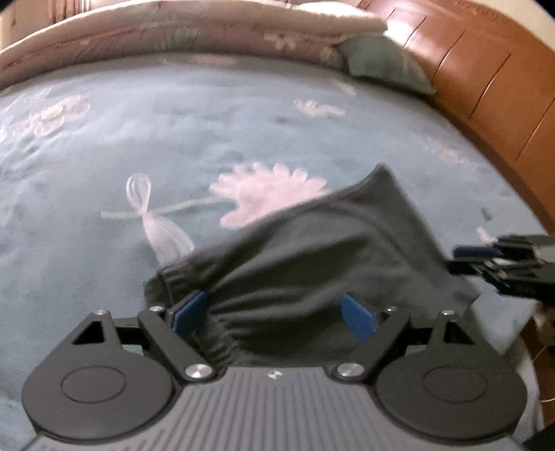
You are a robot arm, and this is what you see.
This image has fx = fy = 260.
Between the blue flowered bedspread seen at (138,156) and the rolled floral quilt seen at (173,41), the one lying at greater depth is the rolled floral quilt.
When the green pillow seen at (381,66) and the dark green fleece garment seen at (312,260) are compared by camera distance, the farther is the green pillow.
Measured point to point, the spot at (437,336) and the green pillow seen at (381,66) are 39.7 in apart.
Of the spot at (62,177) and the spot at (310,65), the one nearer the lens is the spot at (62,177).
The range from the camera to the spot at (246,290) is 6.4 in.
